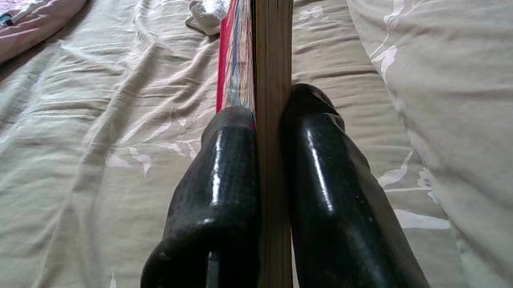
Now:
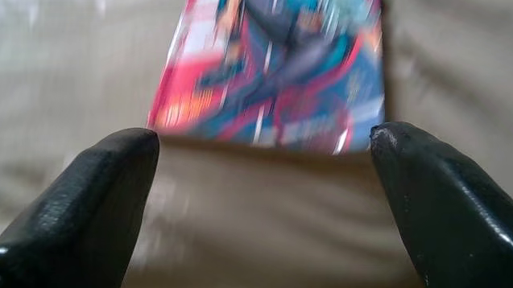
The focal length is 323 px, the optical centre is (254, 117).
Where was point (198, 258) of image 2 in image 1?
out of view
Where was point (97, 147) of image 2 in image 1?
on the gripper
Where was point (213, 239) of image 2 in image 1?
out of view
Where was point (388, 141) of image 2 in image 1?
on the gripper
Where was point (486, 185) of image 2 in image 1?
on the gripper
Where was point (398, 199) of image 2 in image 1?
on the gripper
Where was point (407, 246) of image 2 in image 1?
on the gripper
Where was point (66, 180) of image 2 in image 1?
on the gripper
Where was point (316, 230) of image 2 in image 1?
out of view
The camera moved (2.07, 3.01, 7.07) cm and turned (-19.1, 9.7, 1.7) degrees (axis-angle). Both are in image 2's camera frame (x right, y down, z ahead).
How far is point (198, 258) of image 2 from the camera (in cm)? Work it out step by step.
Match in image 1: out of view, so can't triangulate
Estimated depth ≈ 15.6 cm
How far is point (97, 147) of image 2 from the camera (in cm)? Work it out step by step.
Match in image 1: it moves with the camera, so can't triangulate
Estimated depth ≈ 7.5 cm
